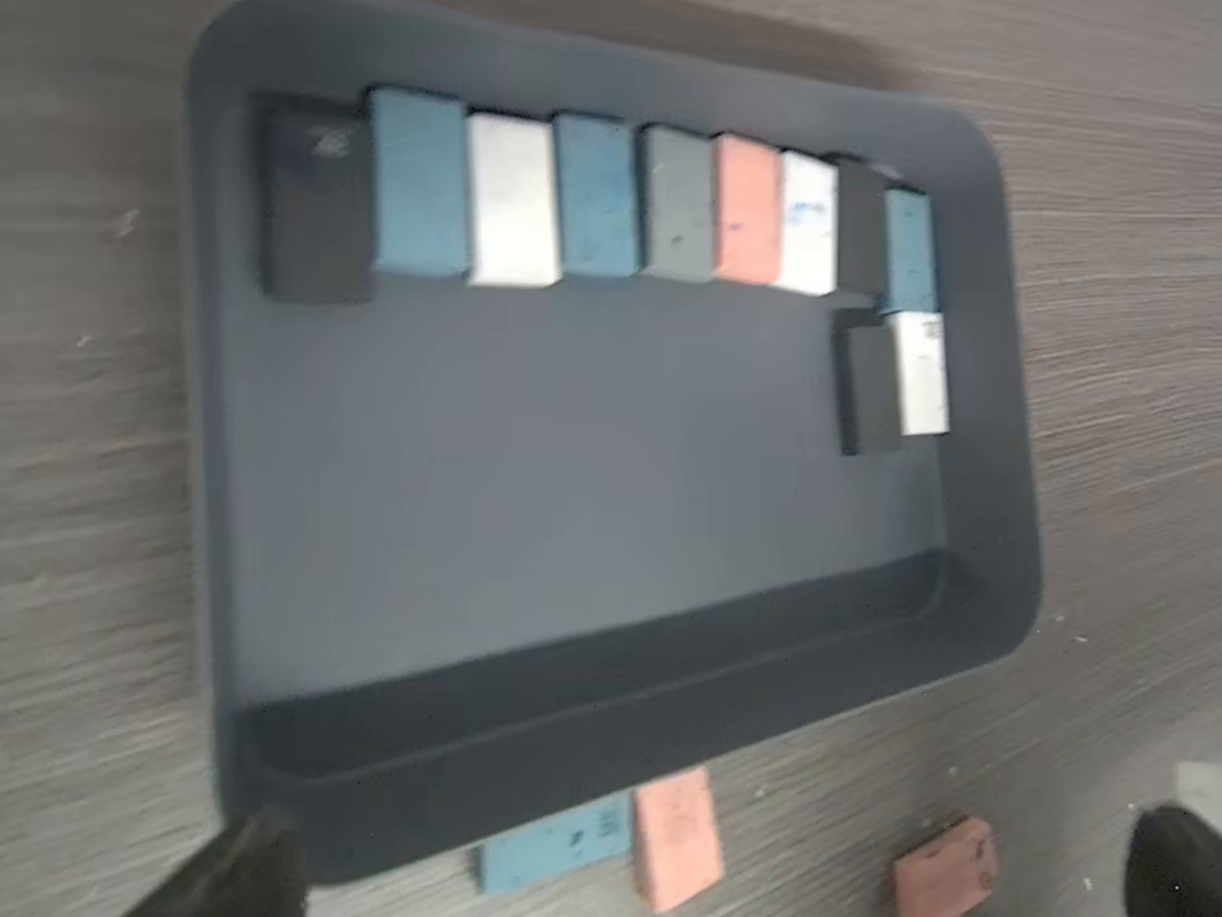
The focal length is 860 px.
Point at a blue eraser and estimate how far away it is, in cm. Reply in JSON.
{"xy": [422, 123], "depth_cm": 23.5}
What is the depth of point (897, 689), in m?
0.277
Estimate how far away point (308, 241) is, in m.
0.222
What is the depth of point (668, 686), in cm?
27.0
